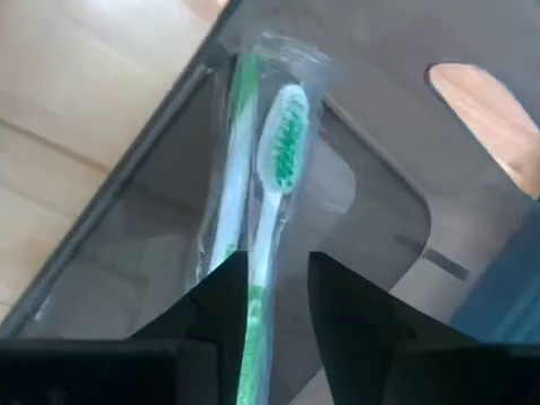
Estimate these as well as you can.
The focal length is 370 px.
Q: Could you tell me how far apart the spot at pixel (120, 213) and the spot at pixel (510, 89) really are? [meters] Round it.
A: I get 0.16 meters.
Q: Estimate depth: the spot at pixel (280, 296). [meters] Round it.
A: 0.15 meters or so.
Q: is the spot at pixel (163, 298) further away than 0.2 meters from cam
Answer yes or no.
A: no
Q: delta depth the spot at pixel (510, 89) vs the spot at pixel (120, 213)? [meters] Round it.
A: Depth difference is 0.03 meters.
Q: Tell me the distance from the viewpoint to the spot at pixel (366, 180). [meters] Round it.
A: Its depth is about 0.15 meters.
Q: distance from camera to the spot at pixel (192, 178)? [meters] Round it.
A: Depth: 0.13 meters.
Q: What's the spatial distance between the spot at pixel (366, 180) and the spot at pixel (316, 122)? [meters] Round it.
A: Around 0.03 meters.
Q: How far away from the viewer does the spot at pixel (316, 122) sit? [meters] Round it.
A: I'd estimate 0.13 meters.
